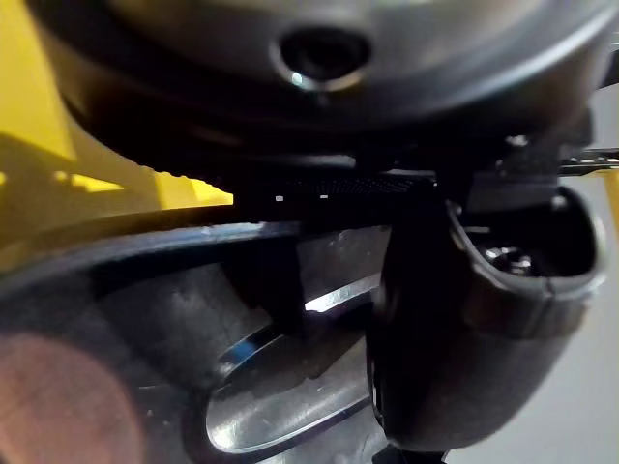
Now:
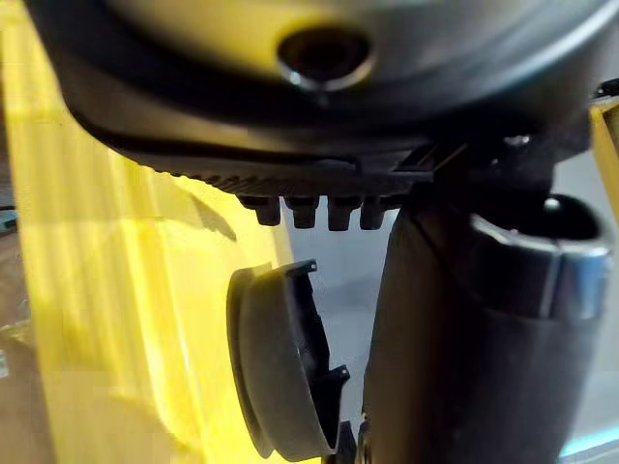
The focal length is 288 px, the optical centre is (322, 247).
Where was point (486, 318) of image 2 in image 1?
on the gripper
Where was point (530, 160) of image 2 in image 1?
on the gripper
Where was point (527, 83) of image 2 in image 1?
on the gripper
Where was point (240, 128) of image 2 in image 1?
moved
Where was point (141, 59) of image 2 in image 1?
on the gripper
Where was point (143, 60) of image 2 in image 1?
on the gripper
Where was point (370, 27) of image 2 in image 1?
on the gripper
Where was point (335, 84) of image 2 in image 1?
moved
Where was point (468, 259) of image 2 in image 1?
on the gripper
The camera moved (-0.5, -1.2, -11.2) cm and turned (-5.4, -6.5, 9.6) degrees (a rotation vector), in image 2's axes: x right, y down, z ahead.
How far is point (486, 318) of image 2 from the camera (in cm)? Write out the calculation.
Match in image 1: it moves with the camera, so can't triangulate
Depth by eye ≈ 4.8 cm
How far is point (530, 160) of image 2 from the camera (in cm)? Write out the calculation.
Match in image 1: it moves with the camera, so can't triangulate
Depth by eye ≈ 5.5 cm
